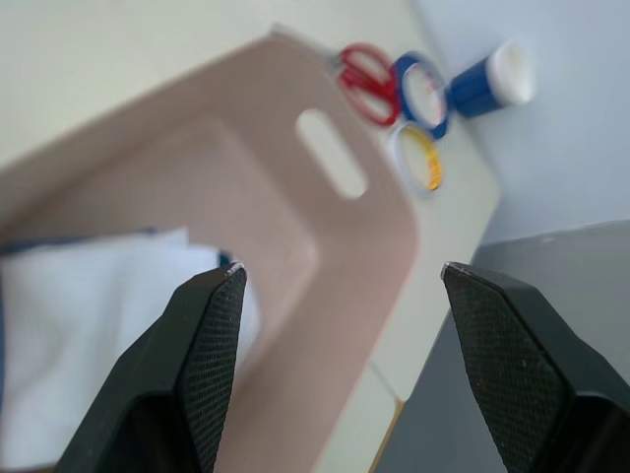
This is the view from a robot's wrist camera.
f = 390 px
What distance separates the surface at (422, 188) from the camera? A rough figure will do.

47 cm.

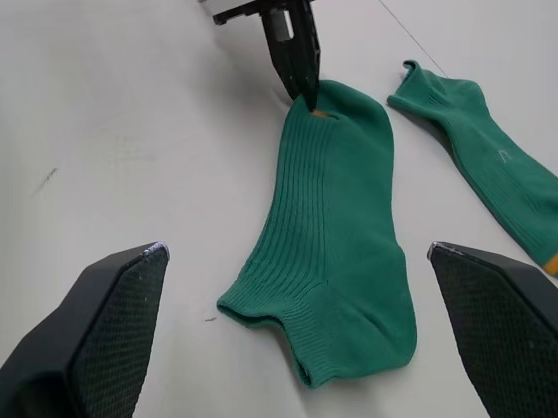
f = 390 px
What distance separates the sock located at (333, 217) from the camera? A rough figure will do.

24 cm.

